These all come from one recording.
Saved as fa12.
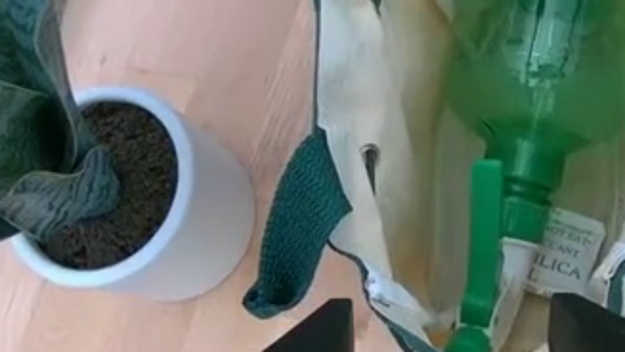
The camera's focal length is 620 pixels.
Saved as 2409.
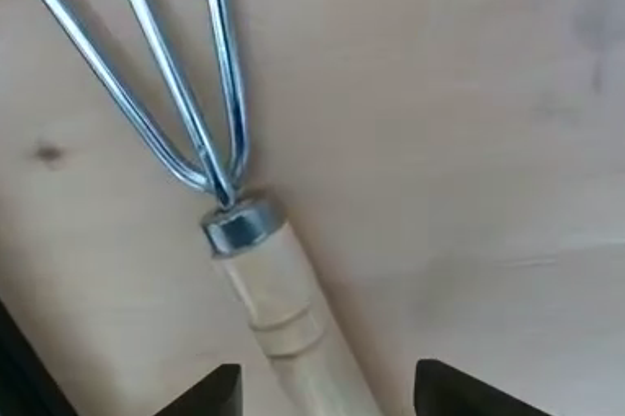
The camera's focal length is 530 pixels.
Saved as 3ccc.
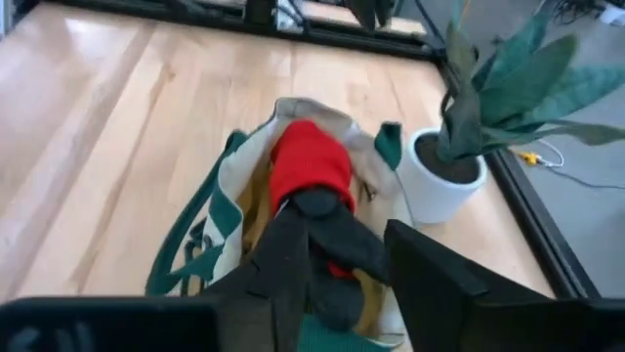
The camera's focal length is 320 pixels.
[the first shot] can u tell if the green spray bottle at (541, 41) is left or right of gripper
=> Confirmed: right.
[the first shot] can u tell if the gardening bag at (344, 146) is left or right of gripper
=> Pretty sure it's left.
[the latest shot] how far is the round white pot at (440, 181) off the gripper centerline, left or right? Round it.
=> Estimate: 13 centimeters to the right.
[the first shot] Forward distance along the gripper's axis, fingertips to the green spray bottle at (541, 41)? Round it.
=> Looks like 16 centimeters.
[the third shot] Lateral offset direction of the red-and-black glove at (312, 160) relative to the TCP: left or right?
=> Left, I think.
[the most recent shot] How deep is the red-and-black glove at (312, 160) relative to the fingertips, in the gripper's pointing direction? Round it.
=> 12 centimeters in the pointing direction.
